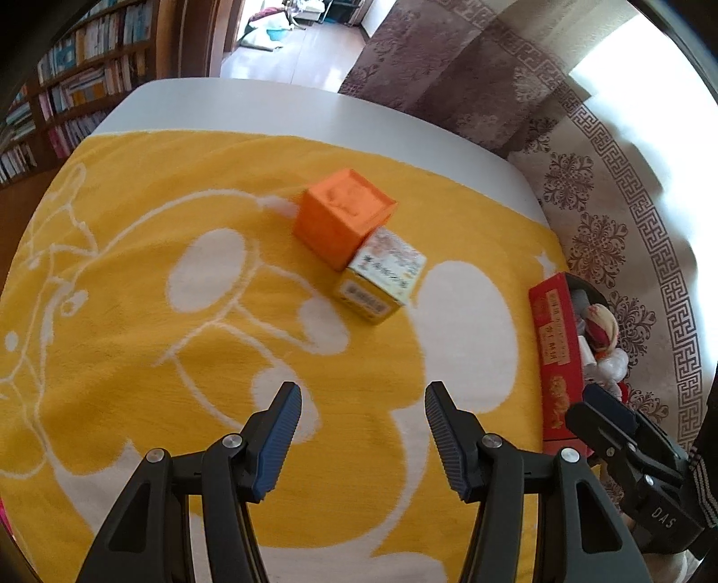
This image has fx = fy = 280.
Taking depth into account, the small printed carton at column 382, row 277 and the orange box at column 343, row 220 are five centimetres apart.
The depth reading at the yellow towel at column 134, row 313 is fifteen centimetres.
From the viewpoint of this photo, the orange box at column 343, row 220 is eighteen centimetres away.
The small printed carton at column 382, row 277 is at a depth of eighteen centimetres.
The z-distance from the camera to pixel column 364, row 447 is eighteen centimetres.
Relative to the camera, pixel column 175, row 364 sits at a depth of fifteen centimetres.
